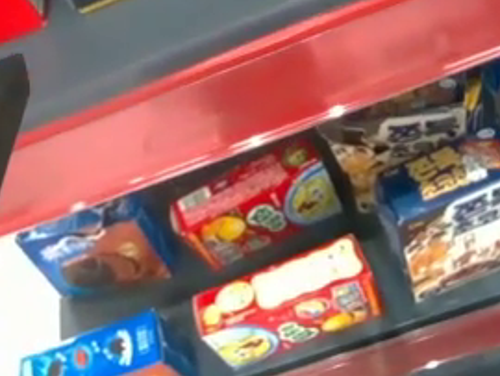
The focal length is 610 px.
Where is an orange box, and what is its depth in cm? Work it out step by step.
Location: (308, 297)
Endpoints: (201, 338), (370, 272)
Span in the image = √((370 - 201)² + (338 - 272)²) = 181 px
Physical span ≈ 15.0 cm
Distance = focal length · physical span / span in the image = 610 · 15.0 / 181 = 50.6 cm
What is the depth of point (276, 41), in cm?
22.2
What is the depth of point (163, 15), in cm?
24.8
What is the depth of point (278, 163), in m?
0.57
